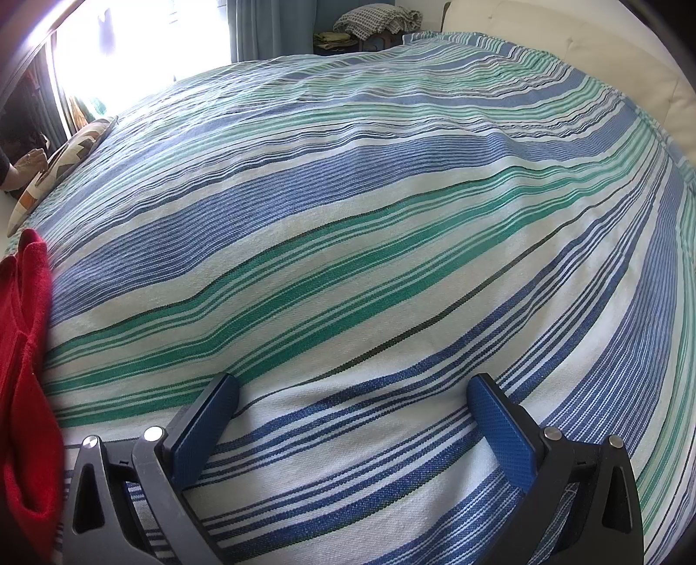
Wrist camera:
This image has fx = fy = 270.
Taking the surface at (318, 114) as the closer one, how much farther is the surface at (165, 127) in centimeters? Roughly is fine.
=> The depth of the surface at (165, 127) exceeds that of the surface at (318, 114) by 5 cm.
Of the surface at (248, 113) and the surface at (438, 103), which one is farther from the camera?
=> When the surface at (438, 103) and the surface at (248, 113) are compared by camera distance, the farther is the surface at (438, 103).
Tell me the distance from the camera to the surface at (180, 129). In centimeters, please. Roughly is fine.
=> The depth of the surface at (180, 129) is 24 cm.
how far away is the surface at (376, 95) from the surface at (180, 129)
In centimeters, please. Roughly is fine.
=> Measured point to point, the surface at (180, 129) and the surface at (376, 95) are 28 cm apart.
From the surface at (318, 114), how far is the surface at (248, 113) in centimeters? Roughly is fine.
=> Taking depth into account, the surface at (318, 114) and the surface at (248, 113) are 10 cm apart.
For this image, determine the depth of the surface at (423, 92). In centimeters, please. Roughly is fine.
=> From the look of it, the surface at (423, 92) is 35 cm from the camera.
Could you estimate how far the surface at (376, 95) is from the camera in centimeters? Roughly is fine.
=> The surface at (376, 95) lies at roughly 31 cm from the camera.
